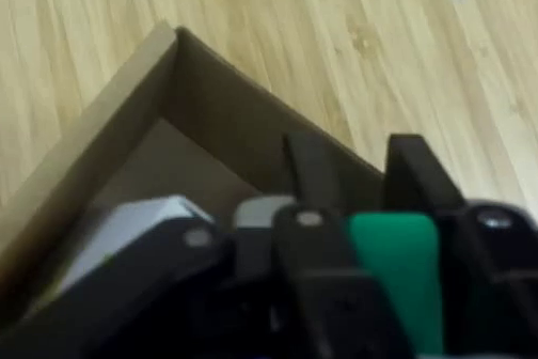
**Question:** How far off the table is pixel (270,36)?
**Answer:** It's 0 millimeters up.

